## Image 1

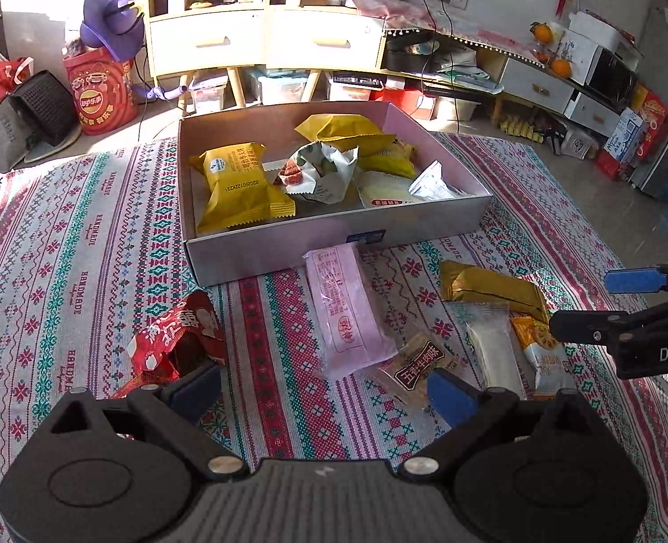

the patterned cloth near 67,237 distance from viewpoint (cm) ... 23.4
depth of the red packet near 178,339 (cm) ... 16.3
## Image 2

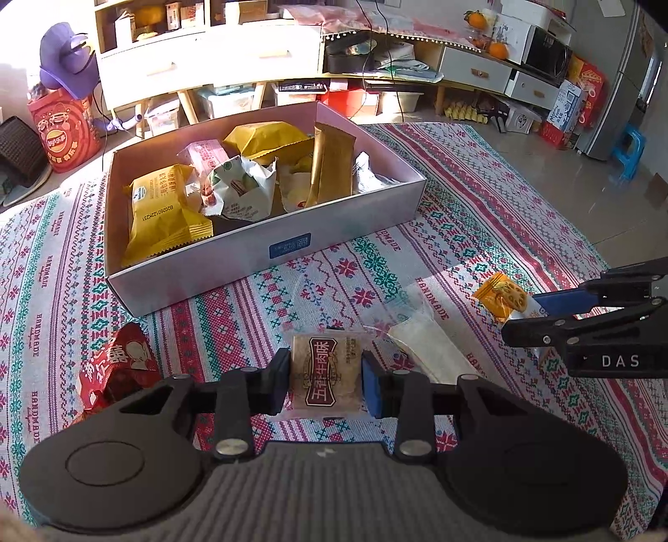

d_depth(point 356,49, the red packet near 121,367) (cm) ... 74.4
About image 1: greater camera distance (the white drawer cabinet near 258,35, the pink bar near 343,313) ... white drawer cabinet
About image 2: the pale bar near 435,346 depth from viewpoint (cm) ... 17.4
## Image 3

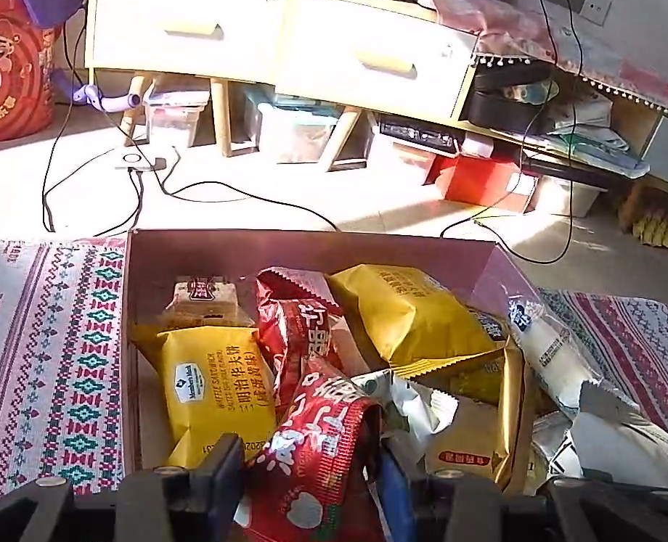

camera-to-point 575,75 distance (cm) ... 108.2
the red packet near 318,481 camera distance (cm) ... 13.3
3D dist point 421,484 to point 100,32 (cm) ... 108.4
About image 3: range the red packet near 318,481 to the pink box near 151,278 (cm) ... 21.1
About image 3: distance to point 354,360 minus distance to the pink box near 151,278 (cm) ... -4.9
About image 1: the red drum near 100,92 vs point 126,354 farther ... red drum near 100,92
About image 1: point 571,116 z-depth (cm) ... 121.2
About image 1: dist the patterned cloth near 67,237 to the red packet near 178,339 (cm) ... 19.0
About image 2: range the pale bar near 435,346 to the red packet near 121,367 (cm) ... 18.1
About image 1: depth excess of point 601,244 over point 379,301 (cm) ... 11.4
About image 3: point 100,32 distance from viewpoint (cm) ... 93.0
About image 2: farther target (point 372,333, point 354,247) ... point 354,247
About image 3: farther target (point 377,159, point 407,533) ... point 377,159
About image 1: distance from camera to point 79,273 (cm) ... 21.3
